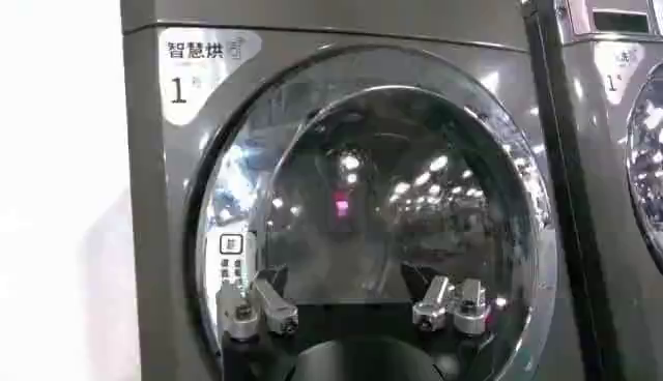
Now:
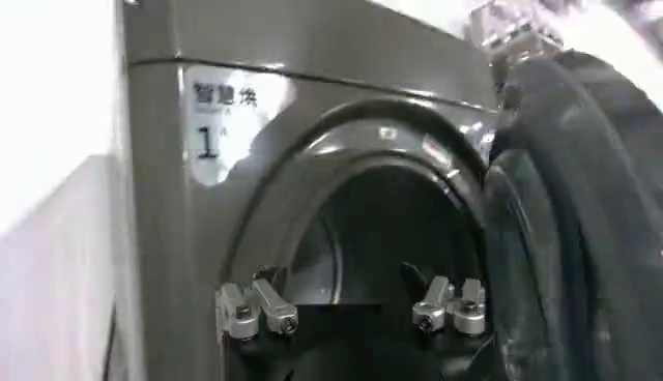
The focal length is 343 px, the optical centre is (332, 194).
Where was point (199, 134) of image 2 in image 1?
[172, 83]
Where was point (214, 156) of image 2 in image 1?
[185, 101]
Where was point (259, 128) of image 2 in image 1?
[227, 75]
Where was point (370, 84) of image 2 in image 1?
[348, 29]
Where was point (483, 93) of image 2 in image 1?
[507, 31]
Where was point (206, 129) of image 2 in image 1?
[178, 79]
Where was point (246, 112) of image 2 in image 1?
[213, 62]
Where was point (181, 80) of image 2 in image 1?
[157, 41]
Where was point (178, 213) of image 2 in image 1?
[156, 148]
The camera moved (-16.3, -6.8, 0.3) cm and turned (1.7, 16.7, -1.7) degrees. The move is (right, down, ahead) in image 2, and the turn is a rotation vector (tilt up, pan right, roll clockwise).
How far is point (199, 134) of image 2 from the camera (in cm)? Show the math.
Match in image 1: (172, 83)
Lens distortion: small
With the camera's turn undone = (172, 83) rotated by (-1.7, -16.7, 1.7) degrees = (33, 65)
Parallax in x = 33 - 199 = -166 px
Pixels from centre = 33 - 332 = -299 px
Depth = (focal length × move right - pixels from centre × move ahead) / parallax = (343 × (-16.3) - (-299) × 0.3) / (-166) = (-5590.9 - (-89.7)) / (-166) = -5501.2 / (-166) = 33.1 cm
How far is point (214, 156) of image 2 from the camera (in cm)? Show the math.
Match in image 1: (185, 101)
Lens distortion: small
With the camera's turn undone = (185, 101) rotated by (-1.7, -16.7, 1.7) degrees = (51, 88)
Parallax in x = 51 - 214 = -163 px
Pixels from centre = 51 - 332 = -281 px
Depth = (focal length × move right - pixels from centre × move ahead) / parallax = (343 × (-16.3) - (-281) × 0.3) / (-163) = (-5590.9 - (-84.3)) / (-163) = -5506.6 / (-163) = 33.8 cm
